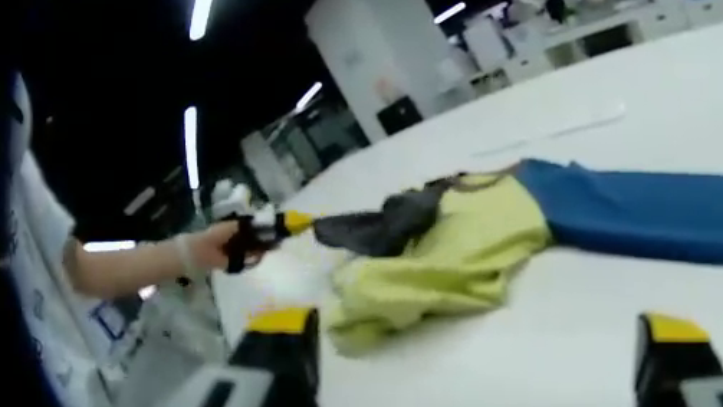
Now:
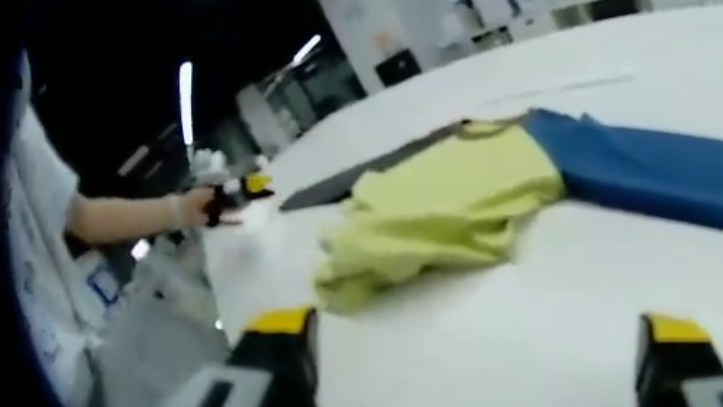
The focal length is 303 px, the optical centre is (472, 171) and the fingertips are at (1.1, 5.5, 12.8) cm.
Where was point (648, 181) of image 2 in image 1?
[630, 225]
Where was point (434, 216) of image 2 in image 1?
[434, 268]
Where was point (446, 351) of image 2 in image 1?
[446, 388]
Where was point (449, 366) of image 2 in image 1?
[449, 401]
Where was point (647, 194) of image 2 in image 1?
[631, 237]
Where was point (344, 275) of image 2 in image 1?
[352, 319]
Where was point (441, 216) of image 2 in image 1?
[440, 268]
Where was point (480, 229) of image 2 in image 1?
[475, 279]
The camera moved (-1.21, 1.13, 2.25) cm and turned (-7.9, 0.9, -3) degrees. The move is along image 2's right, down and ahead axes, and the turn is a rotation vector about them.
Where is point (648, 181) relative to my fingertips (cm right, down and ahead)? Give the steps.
Same point in image 1: (630, 225)
Lens distortion: too large to triangulate
Depth ≈ 21.0 cm
Right of the camera ≈ 13.9 cm
Down from the camera ≈ 0.8 cm
Offset = (right, down, depth) - fingertips = (13.9, 0.8, 21.0) - (1.1, 5.5, 12.8) = (12.8, -4.7, 8.2) cm
Between the fingers? no
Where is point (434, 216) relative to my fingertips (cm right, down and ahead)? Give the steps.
Same point in image 1: (434, 268)
Lens distortion: small
Without the rotation = (434, 268) rotated by (7.9, -0.9, 3) degrees = (427, 222)
Shift in x = 427 - 434 = -7 px, too small to triangulate
Depth ≈ 24.1 cm
Right of the camera = (x - centre x) · depth / focal length = (434 - 472) · 24.1 / 303 = -3.0 cm
Down from the camera = (y - centre y) · depth / focal length = (216 - 171) · 24.1 / 303 = 3.6 cm
Offset = (right, down, depth) - fingertips = (-3.0, 3.6, 24.1) - (1.1, 5.5, 12.8) = (-4.1, -1.9, 11.3) cm
Between the fingers? no
